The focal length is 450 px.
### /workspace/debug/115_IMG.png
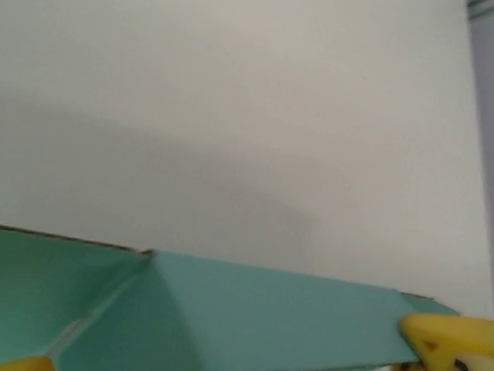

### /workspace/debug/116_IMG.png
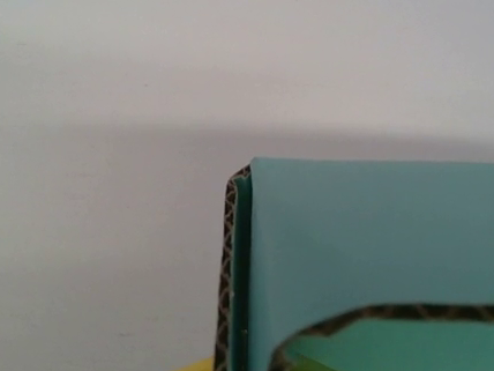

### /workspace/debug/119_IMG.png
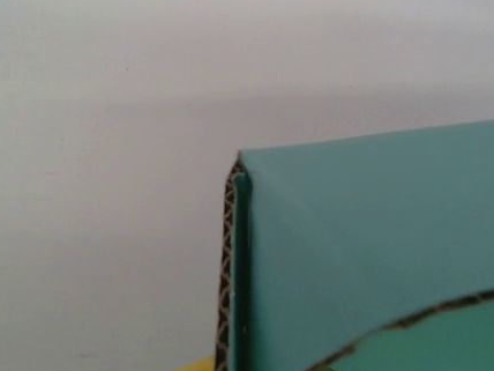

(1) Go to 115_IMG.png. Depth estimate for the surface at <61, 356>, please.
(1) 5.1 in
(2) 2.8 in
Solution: (1) 5.1 in
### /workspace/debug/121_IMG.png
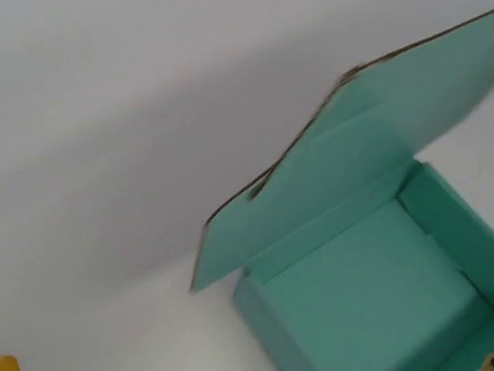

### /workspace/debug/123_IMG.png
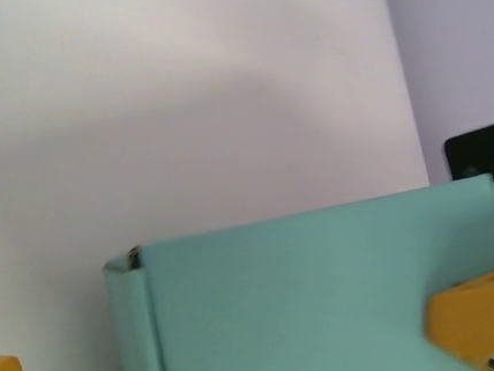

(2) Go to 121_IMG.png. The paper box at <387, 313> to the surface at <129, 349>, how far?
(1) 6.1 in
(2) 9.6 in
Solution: (1) 6.1 in
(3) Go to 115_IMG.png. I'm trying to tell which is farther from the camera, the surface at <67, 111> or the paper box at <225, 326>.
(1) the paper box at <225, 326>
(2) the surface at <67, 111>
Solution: (2) the surface at <67, 111>
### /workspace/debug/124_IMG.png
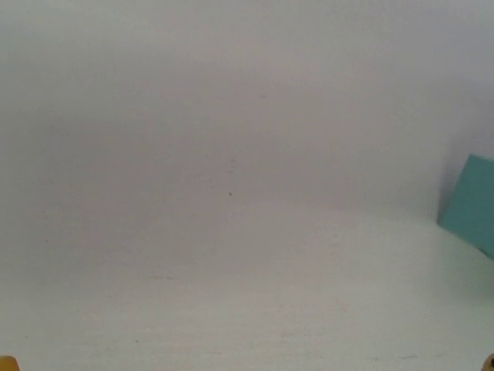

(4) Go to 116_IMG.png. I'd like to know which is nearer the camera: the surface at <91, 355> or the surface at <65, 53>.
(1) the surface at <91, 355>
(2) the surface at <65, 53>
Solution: (1) the surface at <91, 355>
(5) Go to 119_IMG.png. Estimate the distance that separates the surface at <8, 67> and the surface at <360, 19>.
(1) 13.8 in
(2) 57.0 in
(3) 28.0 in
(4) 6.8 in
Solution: (4) 6.8 in
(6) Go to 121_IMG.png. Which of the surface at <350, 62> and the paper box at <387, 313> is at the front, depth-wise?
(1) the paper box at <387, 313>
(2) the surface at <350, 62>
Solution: (1) the paper box at <387, 313>
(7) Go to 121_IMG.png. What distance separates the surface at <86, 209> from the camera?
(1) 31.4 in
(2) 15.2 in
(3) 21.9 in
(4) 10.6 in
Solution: (4) 10.6 in
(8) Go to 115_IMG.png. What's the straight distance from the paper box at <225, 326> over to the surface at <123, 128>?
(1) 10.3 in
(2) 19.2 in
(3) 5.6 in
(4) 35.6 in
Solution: (3) 5.6 in
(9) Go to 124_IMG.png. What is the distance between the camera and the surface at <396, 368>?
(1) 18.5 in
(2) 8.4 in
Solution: (2) 8.4 in
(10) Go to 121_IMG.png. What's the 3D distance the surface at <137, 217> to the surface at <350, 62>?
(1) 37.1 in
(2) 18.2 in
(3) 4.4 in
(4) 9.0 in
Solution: (4) 9.0 in
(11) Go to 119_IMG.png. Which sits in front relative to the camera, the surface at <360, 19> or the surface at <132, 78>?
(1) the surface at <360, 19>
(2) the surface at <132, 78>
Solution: (2) the surface at <132, 78>
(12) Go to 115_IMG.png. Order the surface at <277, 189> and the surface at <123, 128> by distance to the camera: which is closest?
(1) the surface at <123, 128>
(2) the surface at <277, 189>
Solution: (1) the surface at <123, 128>
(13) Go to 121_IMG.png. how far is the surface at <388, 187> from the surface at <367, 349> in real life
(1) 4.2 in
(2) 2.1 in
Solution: (1) 4.2 in
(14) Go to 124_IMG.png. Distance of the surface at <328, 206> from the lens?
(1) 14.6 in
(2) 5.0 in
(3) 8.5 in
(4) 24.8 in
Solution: (3) 8.5 in
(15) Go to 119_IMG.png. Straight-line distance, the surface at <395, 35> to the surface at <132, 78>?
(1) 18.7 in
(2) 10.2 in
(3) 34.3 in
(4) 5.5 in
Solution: (4) 5.5 in
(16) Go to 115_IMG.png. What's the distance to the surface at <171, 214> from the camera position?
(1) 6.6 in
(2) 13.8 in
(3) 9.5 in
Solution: (3) 9.5 in
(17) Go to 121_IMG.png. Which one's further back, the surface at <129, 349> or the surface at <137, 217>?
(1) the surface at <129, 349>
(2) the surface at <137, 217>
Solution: (2) the surface at <137, 217>
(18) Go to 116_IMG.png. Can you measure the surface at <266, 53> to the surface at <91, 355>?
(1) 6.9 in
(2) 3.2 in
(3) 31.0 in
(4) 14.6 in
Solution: (1) 6.9 in
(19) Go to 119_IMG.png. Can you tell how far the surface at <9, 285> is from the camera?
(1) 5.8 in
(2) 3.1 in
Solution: (1) 5.8 in
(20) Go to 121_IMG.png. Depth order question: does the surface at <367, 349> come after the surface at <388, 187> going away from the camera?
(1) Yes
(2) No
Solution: (2) No
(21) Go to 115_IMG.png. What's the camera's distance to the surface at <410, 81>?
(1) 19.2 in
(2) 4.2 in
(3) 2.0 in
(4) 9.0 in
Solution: (1) 19.2 in
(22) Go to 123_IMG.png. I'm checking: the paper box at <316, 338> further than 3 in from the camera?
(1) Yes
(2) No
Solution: (1) Yes
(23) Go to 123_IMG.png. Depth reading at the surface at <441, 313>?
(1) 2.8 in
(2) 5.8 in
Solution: (2) 5.8 in
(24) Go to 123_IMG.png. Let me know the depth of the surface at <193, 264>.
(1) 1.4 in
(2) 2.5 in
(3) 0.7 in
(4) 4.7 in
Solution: (4) 4.7 in
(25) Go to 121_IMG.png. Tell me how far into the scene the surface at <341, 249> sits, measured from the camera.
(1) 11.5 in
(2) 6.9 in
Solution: (1) 11.5 in
